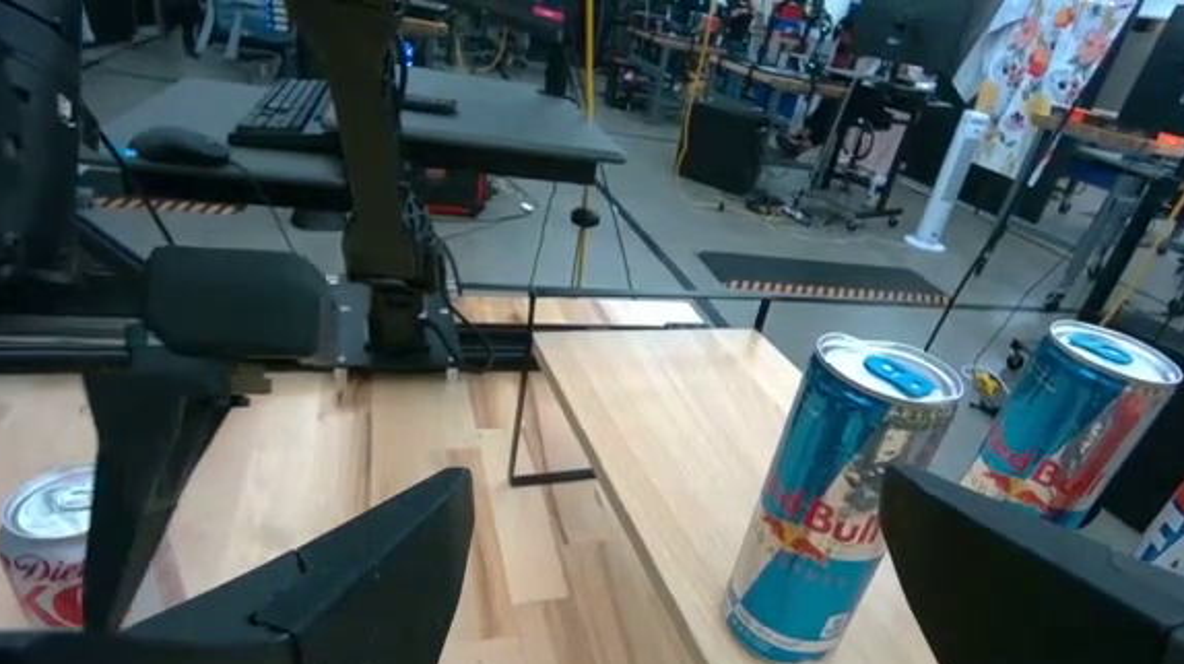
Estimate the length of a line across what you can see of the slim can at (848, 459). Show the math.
Actual span: about 13.9 cm
Edge pixels: (759, 655), (900, 345)
Span in the image = sqrt((900 - 759)^2 + (655 - 345)^2) = 341 px
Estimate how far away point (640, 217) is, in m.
3.907
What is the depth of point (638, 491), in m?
0.365
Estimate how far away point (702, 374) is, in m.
0.489
